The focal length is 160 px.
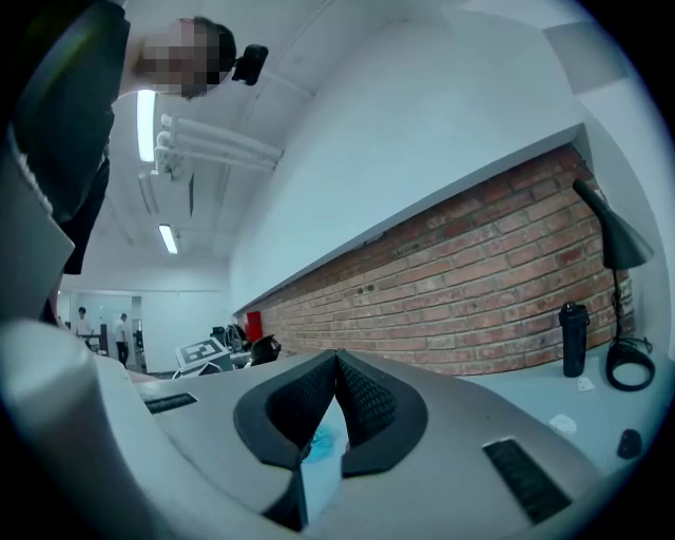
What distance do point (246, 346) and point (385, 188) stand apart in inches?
92.41

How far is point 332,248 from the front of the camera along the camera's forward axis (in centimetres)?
79.8

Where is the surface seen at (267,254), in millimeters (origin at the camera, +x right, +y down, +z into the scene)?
(-715, -141, 1539)

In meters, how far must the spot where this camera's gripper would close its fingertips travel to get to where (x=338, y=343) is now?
0.927

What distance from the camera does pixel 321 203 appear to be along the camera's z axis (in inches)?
34.85

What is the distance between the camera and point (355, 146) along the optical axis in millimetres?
691

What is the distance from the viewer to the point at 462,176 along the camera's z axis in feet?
1.225

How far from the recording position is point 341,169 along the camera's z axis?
76.8 centimetres

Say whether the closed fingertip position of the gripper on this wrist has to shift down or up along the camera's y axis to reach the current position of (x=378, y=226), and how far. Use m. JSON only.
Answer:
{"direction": "up", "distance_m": 0.226}

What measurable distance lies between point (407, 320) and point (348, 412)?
0.636 meters

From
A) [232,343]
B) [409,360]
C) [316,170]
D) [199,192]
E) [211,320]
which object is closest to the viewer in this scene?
[409,360]

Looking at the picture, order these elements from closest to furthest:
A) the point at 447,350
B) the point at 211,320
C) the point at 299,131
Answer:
1. the point at 447,350
2. the point at 299,131
3. the point at 211,320

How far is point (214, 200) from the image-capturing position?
2.214 meters

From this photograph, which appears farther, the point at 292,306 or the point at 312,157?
the point at 292,306

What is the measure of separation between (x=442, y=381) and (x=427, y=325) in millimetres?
620

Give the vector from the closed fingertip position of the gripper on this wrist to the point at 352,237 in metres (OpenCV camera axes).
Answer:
(0.073, -0.190, 0.596)

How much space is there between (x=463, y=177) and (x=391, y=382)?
22.82 inches

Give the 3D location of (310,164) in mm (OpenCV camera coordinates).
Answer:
(-193, -742, 1007)

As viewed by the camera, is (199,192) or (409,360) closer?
(409,360)

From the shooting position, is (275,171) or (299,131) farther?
(275,171)

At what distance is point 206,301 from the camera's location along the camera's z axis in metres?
3.569

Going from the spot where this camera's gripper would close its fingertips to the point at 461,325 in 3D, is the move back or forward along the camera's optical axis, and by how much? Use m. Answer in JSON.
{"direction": "forward", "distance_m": 0.370}

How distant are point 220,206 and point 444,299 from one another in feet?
10.864

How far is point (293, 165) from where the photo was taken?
1.211 metres

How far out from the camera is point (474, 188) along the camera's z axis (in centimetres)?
44.3

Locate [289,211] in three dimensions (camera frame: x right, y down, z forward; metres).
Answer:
(-0.384, -0.454, 1.199)

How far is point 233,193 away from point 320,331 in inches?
99.14
